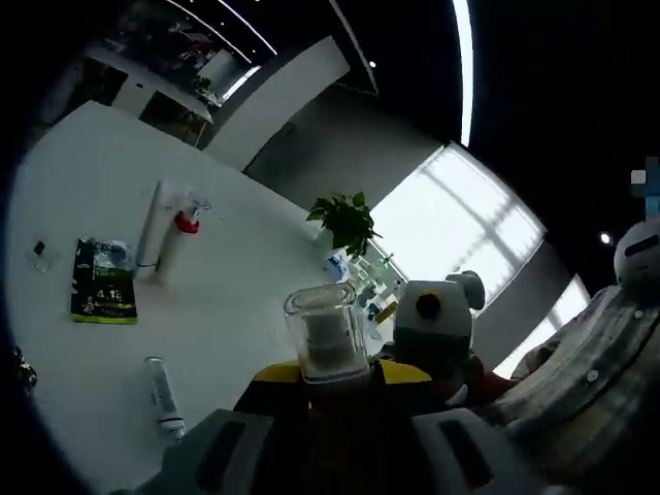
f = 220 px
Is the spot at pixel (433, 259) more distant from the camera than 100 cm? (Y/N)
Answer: Y
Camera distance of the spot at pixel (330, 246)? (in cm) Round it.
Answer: Seen from the camera, the spot at pixel (330, 246) lies at a depth of 108 cm.
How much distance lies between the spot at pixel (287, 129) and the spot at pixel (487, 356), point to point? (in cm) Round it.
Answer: distance from the spot at pixel (287, 129) to the spot at pixel (487, 356) is roughly 447 cm
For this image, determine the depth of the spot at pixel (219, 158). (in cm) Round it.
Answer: Measured from the camera, the spot at pixel (219, 158) is 222 cm away.
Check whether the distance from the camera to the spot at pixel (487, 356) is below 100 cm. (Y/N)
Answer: N
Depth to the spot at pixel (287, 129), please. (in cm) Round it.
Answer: The spot at pixel (287, 129) is at a depth of 318 cm.
